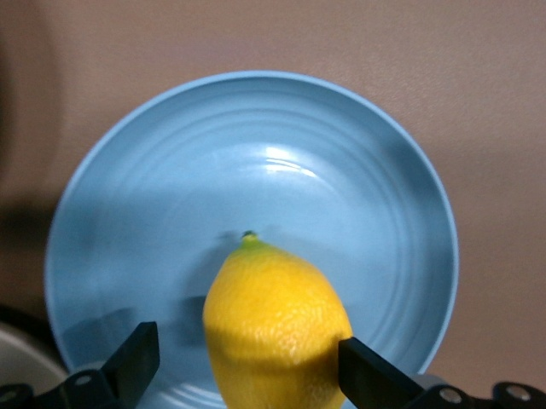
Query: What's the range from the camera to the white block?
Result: not in view
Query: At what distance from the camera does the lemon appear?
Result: approximately 12.7 centimeters
